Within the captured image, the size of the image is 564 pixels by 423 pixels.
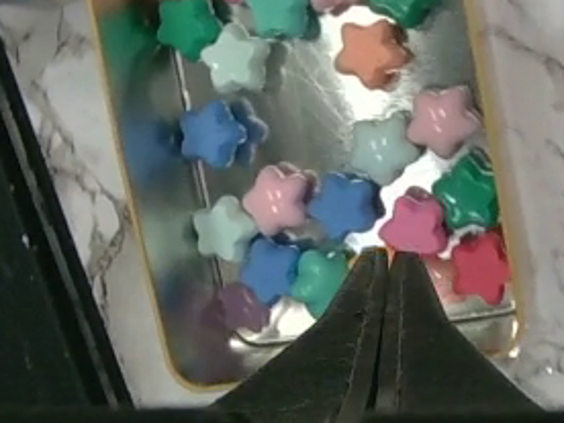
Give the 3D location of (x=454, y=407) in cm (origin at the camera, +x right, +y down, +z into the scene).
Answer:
(1.7, 1.9, 7.9)

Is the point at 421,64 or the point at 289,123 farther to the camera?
the point at 289,123

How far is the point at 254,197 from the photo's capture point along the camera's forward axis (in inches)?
11.18

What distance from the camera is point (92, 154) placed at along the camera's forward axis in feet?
1.059

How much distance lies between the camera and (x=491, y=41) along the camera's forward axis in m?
0.261

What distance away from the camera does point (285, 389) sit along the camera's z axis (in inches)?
3.46

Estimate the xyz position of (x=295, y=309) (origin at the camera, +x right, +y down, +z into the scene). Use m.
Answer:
(0.006, 0.036, 0.299)

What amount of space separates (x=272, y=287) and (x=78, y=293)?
0.305 feet

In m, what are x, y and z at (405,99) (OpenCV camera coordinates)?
(0.042, -0.038, 0.268)

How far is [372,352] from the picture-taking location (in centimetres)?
9.7

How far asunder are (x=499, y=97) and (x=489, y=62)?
12mm

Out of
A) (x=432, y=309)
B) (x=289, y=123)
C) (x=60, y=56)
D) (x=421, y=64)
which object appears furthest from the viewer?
(x=60, y=56)

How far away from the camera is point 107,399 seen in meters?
0.339

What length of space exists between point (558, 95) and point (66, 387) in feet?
0.739

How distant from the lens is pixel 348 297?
119 mm

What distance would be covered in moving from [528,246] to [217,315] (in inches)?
4.44

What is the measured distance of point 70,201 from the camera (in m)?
0.330

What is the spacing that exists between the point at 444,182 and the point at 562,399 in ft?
0.290

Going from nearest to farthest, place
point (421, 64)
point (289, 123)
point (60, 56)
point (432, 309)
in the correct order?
point (432, 309), point (421, 64), point (289, 123), point (60, 56)

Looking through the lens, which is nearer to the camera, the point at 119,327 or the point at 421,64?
the point at 421,64

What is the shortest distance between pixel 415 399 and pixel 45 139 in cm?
27.2

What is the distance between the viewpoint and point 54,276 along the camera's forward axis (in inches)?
13.37

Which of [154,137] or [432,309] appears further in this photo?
[154,137]
